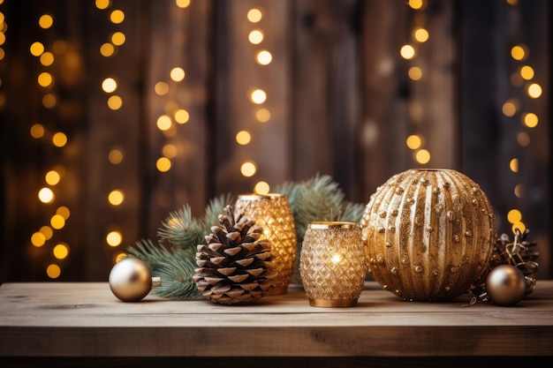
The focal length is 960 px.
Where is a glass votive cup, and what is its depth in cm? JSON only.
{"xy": [332, 264], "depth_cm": 90.5}
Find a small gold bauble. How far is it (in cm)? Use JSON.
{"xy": [505, 285], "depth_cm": 92.1}
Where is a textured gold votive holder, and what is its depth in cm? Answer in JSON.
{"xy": [274, 233], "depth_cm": 97.4}
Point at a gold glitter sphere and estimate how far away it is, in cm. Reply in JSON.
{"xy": [429, 234], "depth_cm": 91.4}
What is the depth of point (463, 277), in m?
0.928
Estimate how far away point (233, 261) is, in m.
0.922
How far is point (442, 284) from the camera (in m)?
0.927
